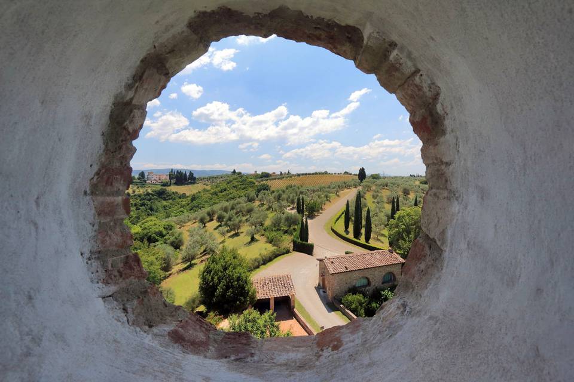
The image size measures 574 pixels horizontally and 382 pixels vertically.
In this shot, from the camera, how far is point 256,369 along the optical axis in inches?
61.2

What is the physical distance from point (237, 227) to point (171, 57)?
115 ft

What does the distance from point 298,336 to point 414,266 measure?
1.02 metres

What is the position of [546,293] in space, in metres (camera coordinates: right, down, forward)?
(1.07, 0.42, 1.09)

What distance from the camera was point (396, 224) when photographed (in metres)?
22.8

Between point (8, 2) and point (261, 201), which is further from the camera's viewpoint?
point (261, 201)

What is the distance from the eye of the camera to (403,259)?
18234mm

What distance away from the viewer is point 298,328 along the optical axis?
14.1m

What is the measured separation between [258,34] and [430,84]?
1100 mm

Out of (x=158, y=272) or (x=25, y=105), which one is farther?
(x=158, y=272)

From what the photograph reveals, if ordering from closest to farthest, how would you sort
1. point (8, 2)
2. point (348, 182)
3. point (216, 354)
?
1. point (8, 2)
2. point (216, 354)
3. point (348, 182)

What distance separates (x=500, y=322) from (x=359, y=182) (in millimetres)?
62820

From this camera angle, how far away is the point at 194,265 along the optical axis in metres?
26.4

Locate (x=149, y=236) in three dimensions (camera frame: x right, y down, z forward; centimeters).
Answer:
(-1741, 570, 3341)

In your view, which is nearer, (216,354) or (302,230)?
(216,354)

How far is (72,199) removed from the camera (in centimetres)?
137

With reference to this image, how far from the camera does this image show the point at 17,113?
1100mm

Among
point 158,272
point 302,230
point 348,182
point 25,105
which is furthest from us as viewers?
point 348,182

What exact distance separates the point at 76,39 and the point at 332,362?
2.12 meters

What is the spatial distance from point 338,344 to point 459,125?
147 centimetres

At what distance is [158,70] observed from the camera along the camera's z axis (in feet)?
5.49

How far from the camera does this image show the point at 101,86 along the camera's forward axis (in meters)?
1.41

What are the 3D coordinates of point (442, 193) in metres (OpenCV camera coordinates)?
(0.93, 0.02, 1.58)
